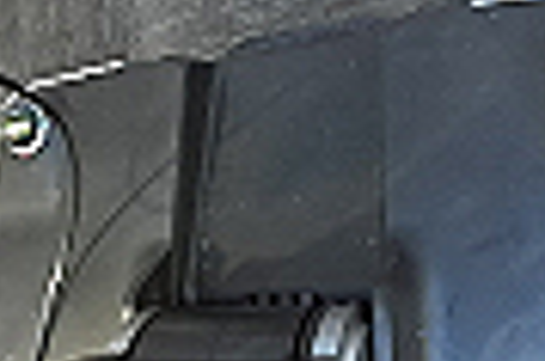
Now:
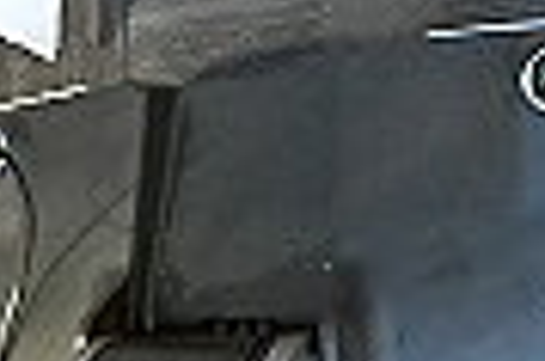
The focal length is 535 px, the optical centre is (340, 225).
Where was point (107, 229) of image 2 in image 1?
[148, 204]
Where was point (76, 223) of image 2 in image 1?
[117, 198]
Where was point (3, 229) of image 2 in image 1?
[44, 205]
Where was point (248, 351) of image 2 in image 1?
[300, 320]
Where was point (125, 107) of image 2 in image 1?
[163, 82]
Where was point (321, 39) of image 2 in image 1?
[353, 17]
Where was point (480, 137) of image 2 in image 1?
[531, 104]
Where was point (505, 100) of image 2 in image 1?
out of view
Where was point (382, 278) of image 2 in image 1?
[431, 248]
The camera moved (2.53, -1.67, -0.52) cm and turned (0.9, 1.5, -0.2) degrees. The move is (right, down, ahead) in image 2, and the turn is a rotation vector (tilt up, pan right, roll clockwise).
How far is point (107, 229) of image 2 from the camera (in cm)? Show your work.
In image 1: (148, 204)
Lens distortion: small
Without the rotation = (148, 204) rotated by (-0.9, -1.5, 0.2) degrees = (132, 212)
Parallax in x = 132 - 107 = 25 px
Pixels from centre = 132 - 340 = -208 px
Depth = (focal length × move right - pixels from centre × move ahead) / parallax = (535 × 2.53 - (-208) × (-0.52)) / 25 = (1353.55 - 108.16) / 25 = 1245.39 / 25 = 49.8 cm
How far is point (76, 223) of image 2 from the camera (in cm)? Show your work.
In image 1: (117, 198)
Lens distortion: small
Without the rotation = (117, 198) rotated by (-0.9, -1.5, 0.2) degrees = (101, 205)
Parallax in x = 101 - 76 = 25 px
Pixels from centre = 101 - 340 = -239 px
Depth = (focal length × move right - pixels from centre × move ahead) / parallax = (535 × 2.53 - (-239) × (-0.52)) / 25 = (1353.55 - 124.28) / 25 = 1229.27 / 25 = 49.2 cm
